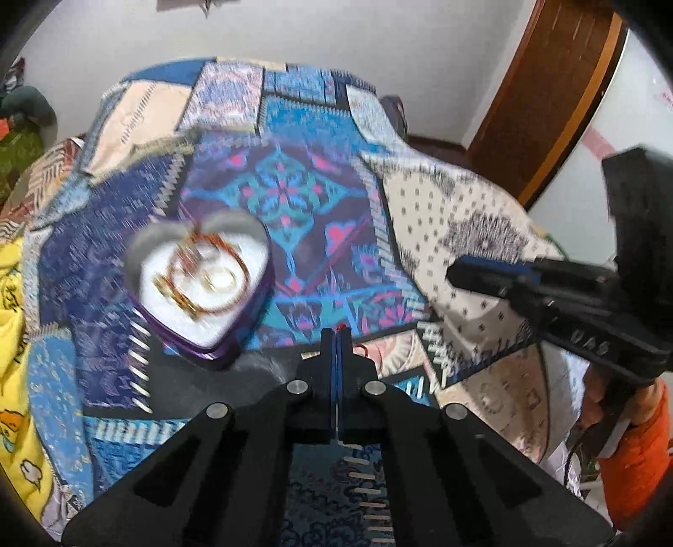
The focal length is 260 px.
[request] From where this photo was taken, how far away is the spot at (210, 340) (cm)?
[reply] 11.4 centimetres
[request] delta depth the spot at (522, 215) vs the spot at (357, 214) (cm)?
[reply] 6.9 centimetres
[request] For this image, determine the depth of the spot at (414, 75). (in cm)
[reply] 127.2 centimetres
[request] Guess how far the spot at (230, 249) is from the lens. (in cm)
[reply] 16.0 centimetres
[request] Depth to the spot at (348, 70), please. (in cm)
[reply] 116.0 centimetres
[request] What's the 3D distance the spot at (348, 70) to the spot at (221, 81) (cm)?
[reply] 104.0 centimetres
